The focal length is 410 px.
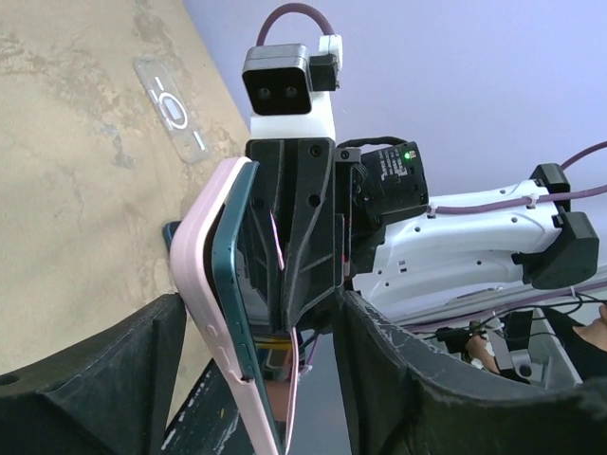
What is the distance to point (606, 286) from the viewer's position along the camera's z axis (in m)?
0.755

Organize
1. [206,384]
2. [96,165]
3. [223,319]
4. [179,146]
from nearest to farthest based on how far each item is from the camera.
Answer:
[223,319] → [96,165] → [206,384] → [179,146]

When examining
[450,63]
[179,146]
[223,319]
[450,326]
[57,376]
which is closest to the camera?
[57,376]

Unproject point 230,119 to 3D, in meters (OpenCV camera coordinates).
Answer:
(-0.130, -0.191, 0.720)

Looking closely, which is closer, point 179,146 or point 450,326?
point 179,146

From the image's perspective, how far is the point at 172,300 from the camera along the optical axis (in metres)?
0.129

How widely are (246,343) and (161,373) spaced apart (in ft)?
0.131

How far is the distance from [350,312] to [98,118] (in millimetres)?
421

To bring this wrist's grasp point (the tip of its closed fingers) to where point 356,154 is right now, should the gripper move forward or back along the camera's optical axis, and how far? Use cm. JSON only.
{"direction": "forward", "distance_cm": 12.6}

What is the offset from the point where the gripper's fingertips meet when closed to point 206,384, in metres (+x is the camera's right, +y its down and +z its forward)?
(-0.093, 0.149, 0.301)

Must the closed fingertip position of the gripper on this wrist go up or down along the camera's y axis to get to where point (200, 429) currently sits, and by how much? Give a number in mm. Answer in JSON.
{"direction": "down", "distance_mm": 186}

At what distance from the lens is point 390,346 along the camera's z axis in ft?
0.301

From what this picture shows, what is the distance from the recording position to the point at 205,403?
0.438 meters

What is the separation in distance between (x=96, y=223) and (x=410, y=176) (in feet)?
0.978

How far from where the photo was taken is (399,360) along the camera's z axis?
0.083 meters

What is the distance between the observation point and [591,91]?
643 mm

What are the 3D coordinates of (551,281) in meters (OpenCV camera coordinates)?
(0.265, 0.058, 0.449)

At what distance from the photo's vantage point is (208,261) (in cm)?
13.4

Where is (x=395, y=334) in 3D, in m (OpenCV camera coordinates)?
(0.022, 0.026, 0.101)

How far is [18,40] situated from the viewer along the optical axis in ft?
1.235

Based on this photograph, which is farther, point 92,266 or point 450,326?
point 450,326

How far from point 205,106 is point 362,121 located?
0.925 ft

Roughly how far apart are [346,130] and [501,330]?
0.538 metres

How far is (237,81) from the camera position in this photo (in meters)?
0.770

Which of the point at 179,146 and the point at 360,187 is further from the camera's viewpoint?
the point at 179,146

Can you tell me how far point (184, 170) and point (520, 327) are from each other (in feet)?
2.706

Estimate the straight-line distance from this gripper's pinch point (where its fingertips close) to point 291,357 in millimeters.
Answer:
89
